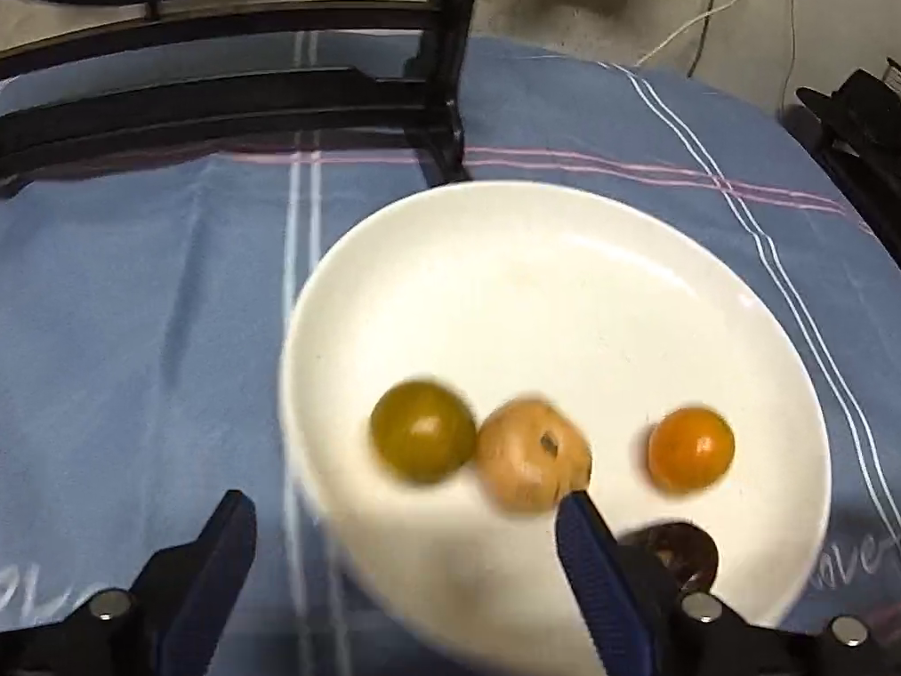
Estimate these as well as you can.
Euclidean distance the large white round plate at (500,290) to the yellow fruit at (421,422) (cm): 11
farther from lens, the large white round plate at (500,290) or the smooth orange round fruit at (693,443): large white round plate
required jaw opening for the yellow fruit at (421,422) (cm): 4
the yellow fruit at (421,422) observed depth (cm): 18
